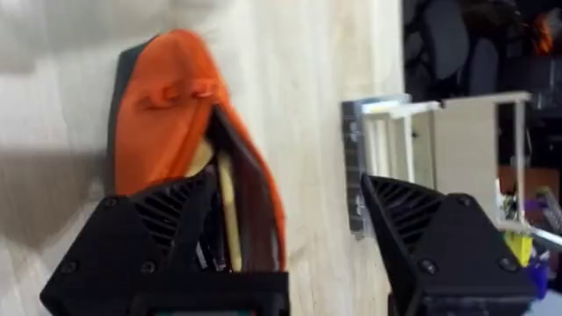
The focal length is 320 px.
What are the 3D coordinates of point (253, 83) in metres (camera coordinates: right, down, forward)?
(-0.034, -0.075, 0.346)

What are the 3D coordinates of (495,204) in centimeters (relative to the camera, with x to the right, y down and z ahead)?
(28.6, 6.9, 43.5)

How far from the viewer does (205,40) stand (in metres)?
0.31

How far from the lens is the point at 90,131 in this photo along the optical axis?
0.809ft

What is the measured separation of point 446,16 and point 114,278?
2010 millimetres

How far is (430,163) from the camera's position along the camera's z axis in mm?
477

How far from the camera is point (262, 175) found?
0.24 meters

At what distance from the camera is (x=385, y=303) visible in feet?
1.80

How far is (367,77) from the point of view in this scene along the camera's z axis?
19.34 inches

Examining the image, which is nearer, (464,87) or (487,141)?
(487,141)

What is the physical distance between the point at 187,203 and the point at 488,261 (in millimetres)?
125

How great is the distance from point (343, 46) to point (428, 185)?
0.800 ft

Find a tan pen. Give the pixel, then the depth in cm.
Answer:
(226, 206), 28.4 cm

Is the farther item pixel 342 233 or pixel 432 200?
pixel 342 233

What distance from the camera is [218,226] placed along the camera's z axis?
287mm

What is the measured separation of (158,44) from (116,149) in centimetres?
8.3

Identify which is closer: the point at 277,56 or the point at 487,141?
the point at 277,56

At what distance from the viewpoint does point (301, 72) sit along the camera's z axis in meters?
0.40
